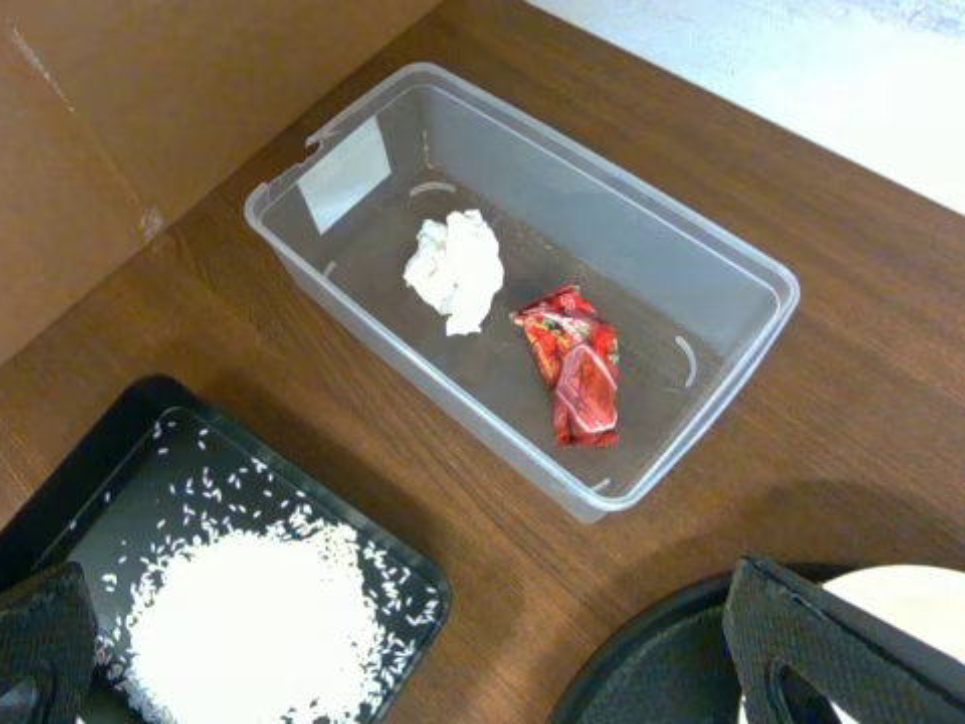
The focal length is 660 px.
**The red wrapper at pixel <571, 338> — how far ahead of the fingertips along the approach axis, in cm? Answer in JSON.**
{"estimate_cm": 34.0}

**The white sticker at pixel <354, 169> — how far ahead of the fingertips along the approach axis, in cm? Answer in JSON.**
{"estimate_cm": 44.6}

**pointing line of jaws within 3 cm of the white sticker at pixel <354, 169>
Answer in JSON.**
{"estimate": false}

**In order to align with the red wrapper at pixel <571, 338>, should the arm translate left or right? Answer in JSON.**
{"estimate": "right"}

